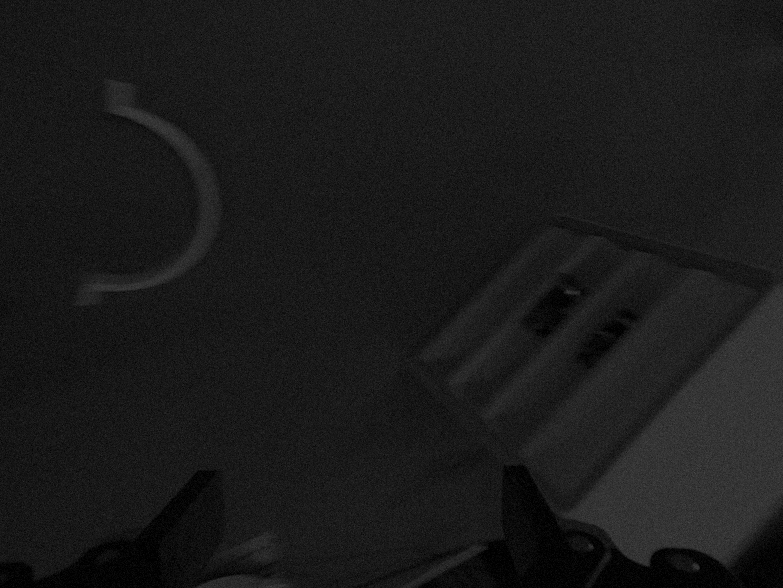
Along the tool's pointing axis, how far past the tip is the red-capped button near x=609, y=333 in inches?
13.6 inches

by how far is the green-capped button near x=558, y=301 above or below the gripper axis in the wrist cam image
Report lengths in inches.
up: 1.0 inches

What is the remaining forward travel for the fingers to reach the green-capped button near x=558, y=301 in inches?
14.8 inches

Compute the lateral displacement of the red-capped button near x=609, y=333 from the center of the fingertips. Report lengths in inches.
right: 9.5 inches

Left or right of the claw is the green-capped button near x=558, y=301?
right

